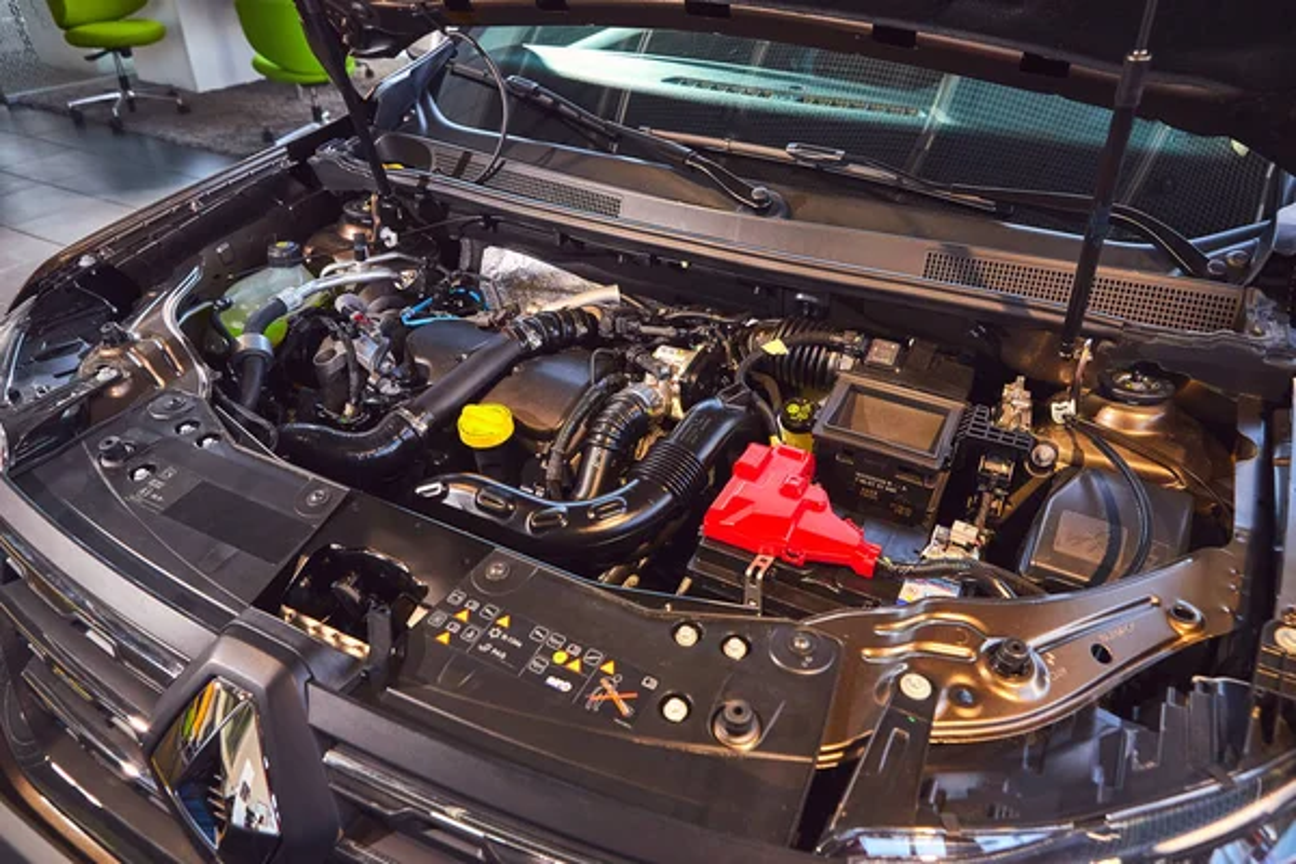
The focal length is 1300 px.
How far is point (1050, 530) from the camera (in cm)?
157.9
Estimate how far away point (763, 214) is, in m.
1.897
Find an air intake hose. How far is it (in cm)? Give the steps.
Pixel: (614, 508)
Edges: (441, 517), (757, 435)
Size in pixels = sqrt((757 - 441)^2 + (517 - 435)^2) = 326 px
Real size ≈ 40.5 cm
Depth = focal length * real size / size in pixels = 1300 * 40.5 / 326 = 161.5 cm
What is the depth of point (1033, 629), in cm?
136.8
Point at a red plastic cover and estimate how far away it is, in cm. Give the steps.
Pixel: (785, 513)
Edges: (729, 482), (875, 560)
Size in pixels = sqrt((875 - 729)^2 + (560 - 482)^2) = 166 px
Real size ≈ 19.6 cm
Depth = focal length * real size / size in pixels = 1300 * 19.6 / 166 = 153.5 cm
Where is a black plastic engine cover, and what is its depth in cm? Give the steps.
Pixel: (515, 392)
Edges: (409, 335), (575, 402)
Size in pixels = sqrt((575 - 409)^2 + (402 - 335)^2) = 179 px
Real size ≈ 25.8 cm
Depth = focal length * real size / size in pixels = 1300 * 25.8 / 179 = 187.4 cm
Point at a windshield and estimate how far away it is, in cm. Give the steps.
Pixel: (865, 117)
Edges: (463, 52), (1260, 182)
Size in pixels = sqrt((1260 - 463)^2 + (182 - 52)^2) = 808 px
Real size ≈ 124.2 cm
Depth = focal length * real size / size in pixels = 1300 * 124.2 / 808 = 199.8 cm
